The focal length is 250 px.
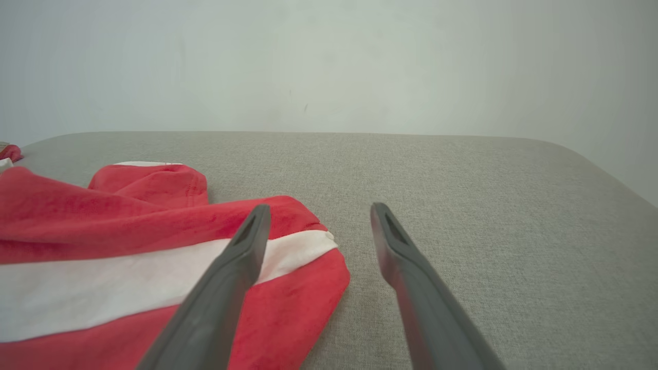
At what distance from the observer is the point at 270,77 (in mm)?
557

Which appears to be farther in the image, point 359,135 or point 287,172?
point 359,135

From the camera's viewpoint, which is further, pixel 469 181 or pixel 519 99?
pixel 519 99

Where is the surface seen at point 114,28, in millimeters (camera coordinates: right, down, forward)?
(-489, -401, 542)

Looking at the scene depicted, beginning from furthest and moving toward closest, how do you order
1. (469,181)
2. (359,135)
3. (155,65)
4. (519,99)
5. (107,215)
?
(155,65)
(519,99)
(359,135)
(469,181)
(107,215)

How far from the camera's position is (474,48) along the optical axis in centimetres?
47.5

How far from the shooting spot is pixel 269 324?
15.2cm

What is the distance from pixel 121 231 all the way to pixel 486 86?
63.3cm

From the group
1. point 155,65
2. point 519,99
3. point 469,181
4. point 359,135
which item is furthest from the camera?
point 155,65

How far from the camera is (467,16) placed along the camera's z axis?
0.451 meters

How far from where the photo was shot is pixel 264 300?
0.163m

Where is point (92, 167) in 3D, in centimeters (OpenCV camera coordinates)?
(-32.4, -5.0, 33.2)

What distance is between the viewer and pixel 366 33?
488 mm

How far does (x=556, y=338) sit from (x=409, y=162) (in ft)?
0.742

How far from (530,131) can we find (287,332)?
0.652 metres

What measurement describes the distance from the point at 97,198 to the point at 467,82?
2.015 feet

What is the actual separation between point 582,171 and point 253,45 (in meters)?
0.612

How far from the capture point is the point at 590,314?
16.1 centimetres

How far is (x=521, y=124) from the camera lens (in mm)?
536

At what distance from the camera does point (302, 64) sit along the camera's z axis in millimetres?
535

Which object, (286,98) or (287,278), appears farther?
(286,98)

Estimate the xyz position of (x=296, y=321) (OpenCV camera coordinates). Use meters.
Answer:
(-0.020, 0.072, 0.154)

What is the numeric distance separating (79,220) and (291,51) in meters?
0.486
